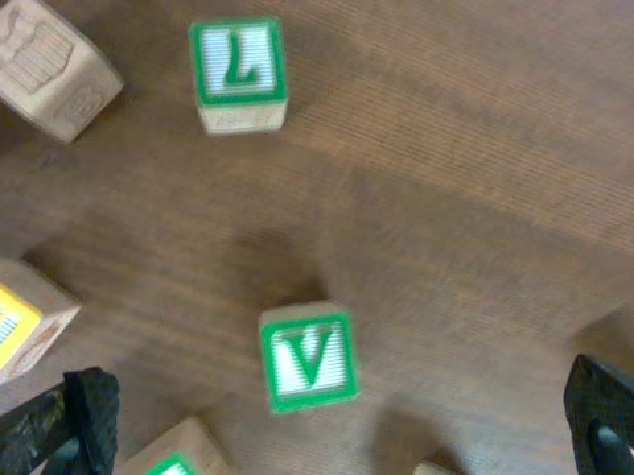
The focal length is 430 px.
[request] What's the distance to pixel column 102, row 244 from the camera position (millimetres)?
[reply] Around 167 millimetres.
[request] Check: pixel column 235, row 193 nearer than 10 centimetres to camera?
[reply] No.
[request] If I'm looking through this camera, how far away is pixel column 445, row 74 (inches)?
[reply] Around 7.4 inches.
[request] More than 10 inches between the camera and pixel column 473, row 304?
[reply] No.
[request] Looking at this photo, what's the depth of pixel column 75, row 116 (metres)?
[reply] Around 0.159 metres.
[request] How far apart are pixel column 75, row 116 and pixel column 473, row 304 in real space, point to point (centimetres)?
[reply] Around 17.5 centimetres.
